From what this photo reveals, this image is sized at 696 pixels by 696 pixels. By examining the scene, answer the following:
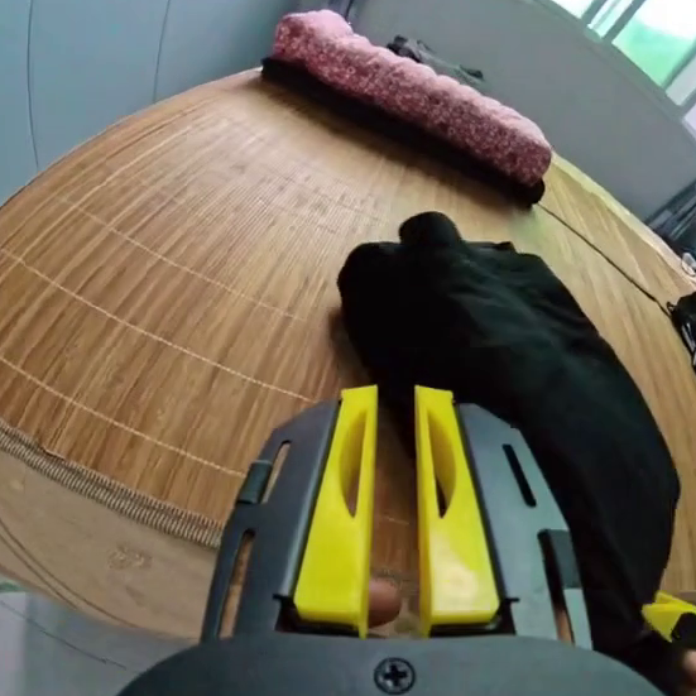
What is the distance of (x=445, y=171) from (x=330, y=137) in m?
0.24

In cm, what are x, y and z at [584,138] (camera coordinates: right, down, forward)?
(154.2, -151.4, 189.5)

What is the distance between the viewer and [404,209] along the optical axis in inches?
20.63

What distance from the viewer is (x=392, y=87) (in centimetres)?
61.2

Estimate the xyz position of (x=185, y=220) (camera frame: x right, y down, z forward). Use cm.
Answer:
(-17.0, -13.5, 34.6)

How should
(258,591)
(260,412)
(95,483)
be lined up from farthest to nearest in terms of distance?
(260,412), (95,483), (258,591)

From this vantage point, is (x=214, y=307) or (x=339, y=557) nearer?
(x=339, y=557)

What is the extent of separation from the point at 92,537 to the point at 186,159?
41.4 centimetres

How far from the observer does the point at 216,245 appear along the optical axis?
0.35 m

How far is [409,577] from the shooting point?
0.22m

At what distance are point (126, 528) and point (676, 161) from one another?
10.784ft

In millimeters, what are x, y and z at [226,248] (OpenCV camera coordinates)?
(-124, -102, 350)

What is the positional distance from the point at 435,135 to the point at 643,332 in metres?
0.64

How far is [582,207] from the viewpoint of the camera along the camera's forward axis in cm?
100.2

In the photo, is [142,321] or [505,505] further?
[142,321]

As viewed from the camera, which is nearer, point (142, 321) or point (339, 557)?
point (339, 557)

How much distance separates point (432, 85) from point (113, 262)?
67.9 centimetres

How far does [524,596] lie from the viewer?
5.1 cm

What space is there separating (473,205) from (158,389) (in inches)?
24.07

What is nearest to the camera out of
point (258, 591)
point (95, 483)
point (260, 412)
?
point (258, 591)

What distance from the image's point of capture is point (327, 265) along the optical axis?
390 mm

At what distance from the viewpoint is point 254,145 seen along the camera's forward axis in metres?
0.47

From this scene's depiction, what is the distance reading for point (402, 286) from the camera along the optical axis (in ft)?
0.97
